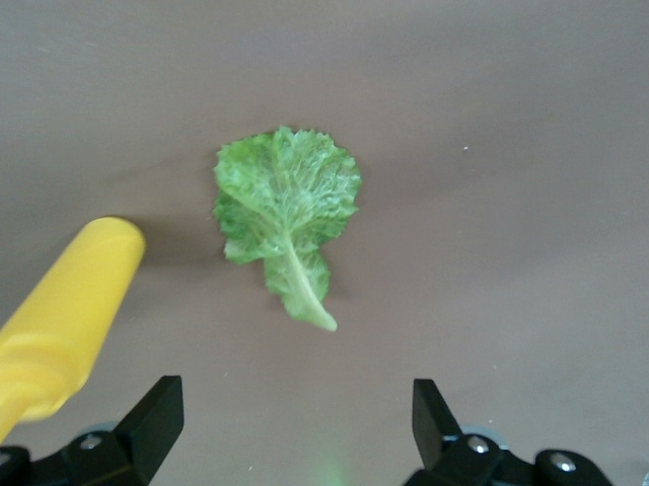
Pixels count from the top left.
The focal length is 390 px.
- 20 cm forward along the gripper axis — would that still leave it short of the lettuce leaf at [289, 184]? Format: JSON
- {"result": false}
- what correction lines the end effector up with the lettuce leaf? horizontal and vertical
[cm] Format: JSON Use signs: + is right and down.
- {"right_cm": -1.6, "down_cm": -8.9}
